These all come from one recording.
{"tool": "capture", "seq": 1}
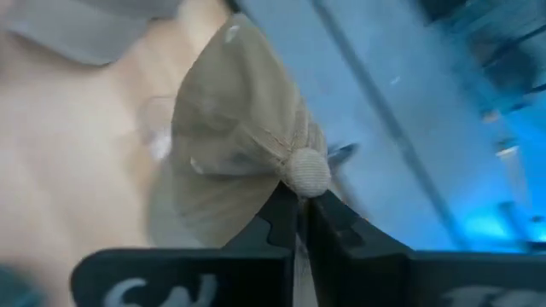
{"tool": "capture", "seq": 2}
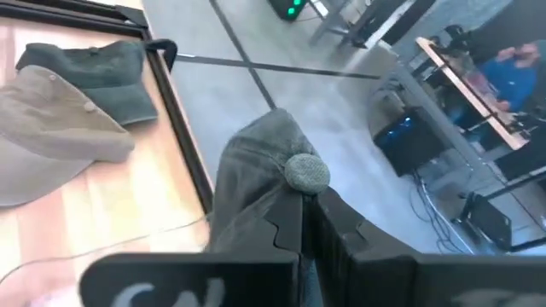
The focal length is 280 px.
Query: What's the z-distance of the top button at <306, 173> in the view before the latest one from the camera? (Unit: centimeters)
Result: 9.1 cm
